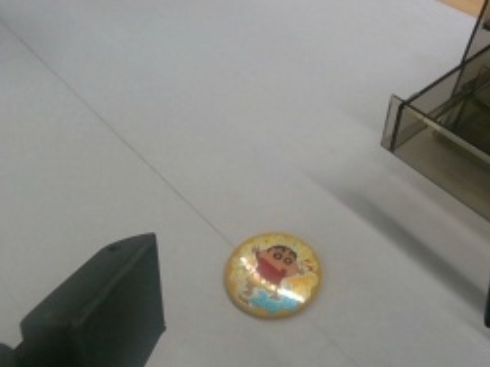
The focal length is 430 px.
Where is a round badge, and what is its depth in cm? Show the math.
Location: (274, 268)
Endpoints: (225, 275), (321, 275)
Apparent size = 321 - 225 = 96 px
True size ≈ 4.3 cm
Depth = focal length * true size / apparent size = 430 * 4.3 / 96 = 19.3 cm
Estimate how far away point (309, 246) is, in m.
0.203
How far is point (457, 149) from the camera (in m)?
0.174
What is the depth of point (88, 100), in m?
0.273
